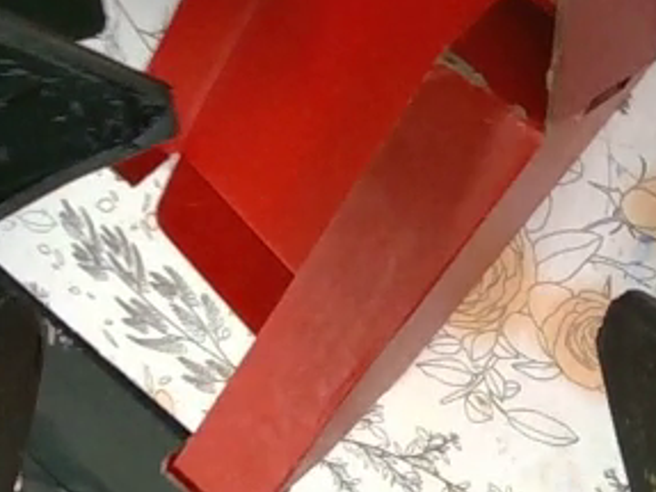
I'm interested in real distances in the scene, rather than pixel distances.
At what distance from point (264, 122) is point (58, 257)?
0.407 ft

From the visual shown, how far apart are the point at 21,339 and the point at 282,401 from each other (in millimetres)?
93

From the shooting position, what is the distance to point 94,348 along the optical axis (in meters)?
0.380

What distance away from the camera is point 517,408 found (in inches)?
10.84

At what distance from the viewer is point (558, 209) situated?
0.255 metres

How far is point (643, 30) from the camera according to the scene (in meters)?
0.218

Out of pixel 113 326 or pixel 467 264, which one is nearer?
pixel 467 264

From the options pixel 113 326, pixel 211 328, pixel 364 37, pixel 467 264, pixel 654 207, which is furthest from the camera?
pixel 113 326

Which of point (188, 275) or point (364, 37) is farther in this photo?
point (188, 275)

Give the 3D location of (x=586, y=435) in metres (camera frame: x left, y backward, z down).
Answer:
(-0.068, -0.265, 0.050)

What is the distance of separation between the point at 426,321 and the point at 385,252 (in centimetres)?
3.4

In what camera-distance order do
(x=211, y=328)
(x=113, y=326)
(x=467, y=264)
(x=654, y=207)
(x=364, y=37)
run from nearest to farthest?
(x=467, y=264), (x=654, y=207), (x=364, y=37), (x=211, y=328), (x=113, y=326)

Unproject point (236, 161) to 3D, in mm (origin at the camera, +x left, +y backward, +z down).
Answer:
(28, -305, -26)

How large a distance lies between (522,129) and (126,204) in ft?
0.665

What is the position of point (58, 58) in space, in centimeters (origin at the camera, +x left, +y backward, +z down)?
(5.8, -21.2, -4.1)

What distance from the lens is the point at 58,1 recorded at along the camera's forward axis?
0.283 metres

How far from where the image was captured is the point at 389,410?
0.987 feet

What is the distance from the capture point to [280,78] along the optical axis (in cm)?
29.2

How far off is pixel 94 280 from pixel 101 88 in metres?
0.162

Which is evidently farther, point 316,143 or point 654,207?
point 316,143

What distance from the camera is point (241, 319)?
310mm

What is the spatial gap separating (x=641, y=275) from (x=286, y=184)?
10.6 cm

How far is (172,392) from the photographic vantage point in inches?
14.06
